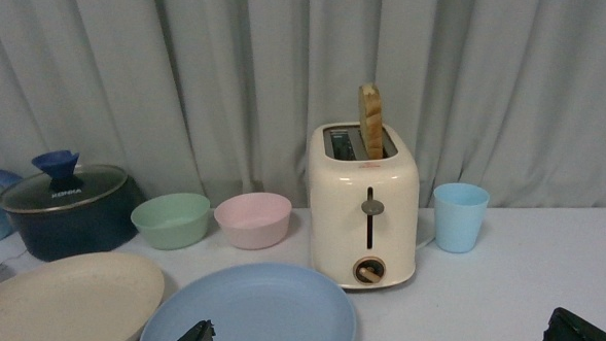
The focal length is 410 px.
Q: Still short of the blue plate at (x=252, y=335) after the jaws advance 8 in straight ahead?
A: Yes.
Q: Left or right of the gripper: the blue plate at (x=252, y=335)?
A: Left.
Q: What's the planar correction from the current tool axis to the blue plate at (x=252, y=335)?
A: Left 3.7 in and down 10.1 in.
